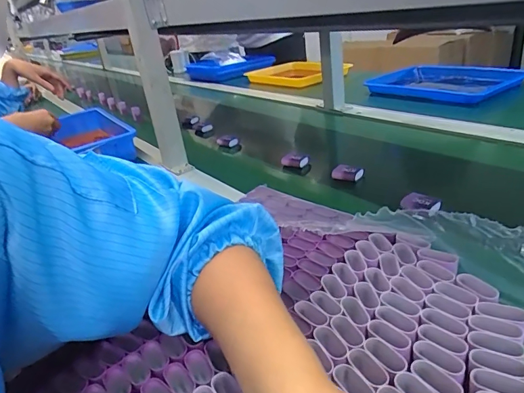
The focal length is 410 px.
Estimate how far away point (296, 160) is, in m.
0.724
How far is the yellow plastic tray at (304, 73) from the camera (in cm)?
144.3
